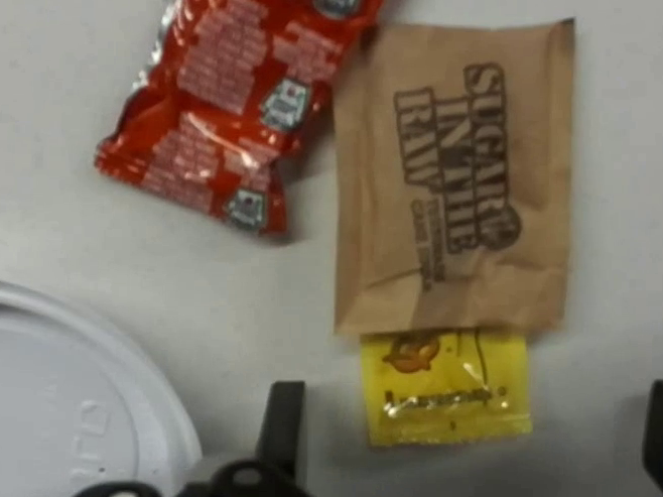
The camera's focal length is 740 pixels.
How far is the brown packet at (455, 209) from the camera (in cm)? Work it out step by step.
True size ≈ 5.8 cm
Edge pixels: (454, 28), (456, 326)
Size in pixels = √((456 − 454)² + (326 − 28)²) = 298 px
Depth = focal length × true size ÷ size in pixels = 740 × 5.8 ÷ 298 = 14.4 cm
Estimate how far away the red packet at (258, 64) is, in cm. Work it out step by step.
True size ≈ 3.4 cm
Edge pixels: (162, 21), (330, 96)
Size in pixels = √((330 − 162)² + (96 − 21)²) = 184 px
Depth = focal length × true size ÷ size in pixels = 740 × 3.4 ÷ 184 = 13.7 cm
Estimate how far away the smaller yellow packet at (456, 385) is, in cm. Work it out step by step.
True size ≈ 3.6 cm
Edge pixels: (364, 392), (527, 381)
Size in pixels = √((527 − 364)² + (392 − 381)²) = 163 px
Depth = focal length × true size ÷ size in pixels = 740 × 3.6 ÷ 163 = 16.3 cm
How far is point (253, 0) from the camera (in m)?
0.131
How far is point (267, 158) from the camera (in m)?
0.141
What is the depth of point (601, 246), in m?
0.167
